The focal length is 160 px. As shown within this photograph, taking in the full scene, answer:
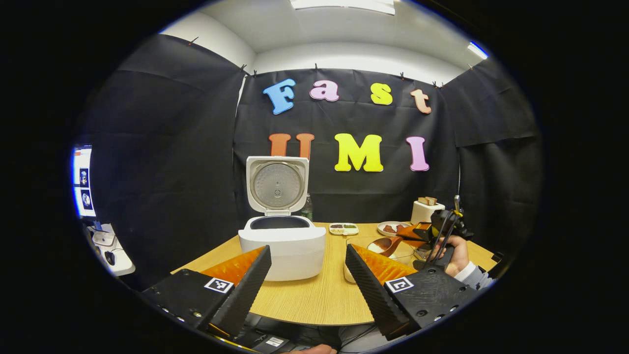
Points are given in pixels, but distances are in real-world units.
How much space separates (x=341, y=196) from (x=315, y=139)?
458 mm

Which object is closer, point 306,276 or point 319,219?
point 306,276

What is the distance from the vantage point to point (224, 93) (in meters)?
0.811

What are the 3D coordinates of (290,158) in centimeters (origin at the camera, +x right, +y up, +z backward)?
(-8.3, 8.5, -53.8)

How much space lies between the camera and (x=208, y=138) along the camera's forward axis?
0.774 m

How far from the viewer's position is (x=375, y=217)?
1001 millimetres

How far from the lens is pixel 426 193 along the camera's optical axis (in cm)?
89.6

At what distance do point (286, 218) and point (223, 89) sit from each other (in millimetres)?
1056

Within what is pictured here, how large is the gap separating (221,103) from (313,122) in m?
0.668

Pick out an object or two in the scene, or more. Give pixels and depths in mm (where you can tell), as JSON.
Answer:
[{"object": "white rice cooker", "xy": [290, 250], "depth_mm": 318}, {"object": "wooden spoon", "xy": [385, 244]}, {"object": "round wooden table", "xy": [319, 300]}, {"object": "small divided dish", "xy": [343, 228], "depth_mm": 762}]

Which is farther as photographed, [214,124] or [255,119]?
[255,119]

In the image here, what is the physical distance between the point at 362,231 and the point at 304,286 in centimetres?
50.3

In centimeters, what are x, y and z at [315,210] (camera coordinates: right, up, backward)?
(1.1, -22.7, -100.6)

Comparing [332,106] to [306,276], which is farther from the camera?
[332,106]

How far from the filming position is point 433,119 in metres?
0.862

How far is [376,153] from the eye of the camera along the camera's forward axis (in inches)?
38.17

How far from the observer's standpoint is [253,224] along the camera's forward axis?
1.520 ft

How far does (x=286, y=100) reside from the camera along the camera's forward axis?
1.003 metres
